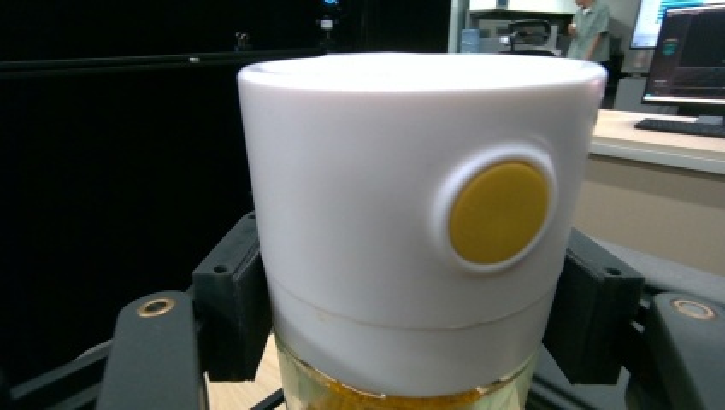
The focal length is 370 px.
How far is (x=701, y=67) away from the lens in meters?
1.414

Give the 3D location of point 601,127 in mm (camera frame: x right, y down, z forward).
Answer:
(985, -320, 1522)

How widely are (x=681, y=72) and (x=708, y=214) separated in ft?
2.024

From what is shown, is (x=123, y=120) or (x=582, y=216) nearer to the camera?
(x=123, y=120)

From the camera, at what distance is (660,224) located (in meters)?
1.324

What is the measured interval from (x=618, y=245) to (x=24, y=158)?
6.199 feet

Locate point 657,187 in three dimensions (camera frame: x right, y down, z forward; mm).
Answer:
(1039, -62, 1297)

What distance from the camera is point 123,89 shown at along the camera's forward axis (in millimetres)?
966

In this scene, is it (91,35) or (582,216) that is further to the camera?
(582,216)

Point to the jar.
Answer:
(411, 231)

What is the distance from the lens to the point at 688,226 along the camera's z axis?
1.266 meters

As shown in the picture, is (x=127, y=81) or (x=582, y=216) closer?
(x=127, y=81)

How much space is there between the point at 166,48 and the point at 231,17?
0.230m

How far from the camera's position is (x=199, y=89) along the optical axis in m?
1.078

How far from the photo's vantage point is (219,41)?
1.166 metres

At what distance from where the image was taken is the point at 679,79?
146.8 centimetres

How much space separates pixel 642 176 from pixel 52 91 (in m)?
1.802

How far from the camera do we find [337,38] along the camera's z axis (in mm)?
1372
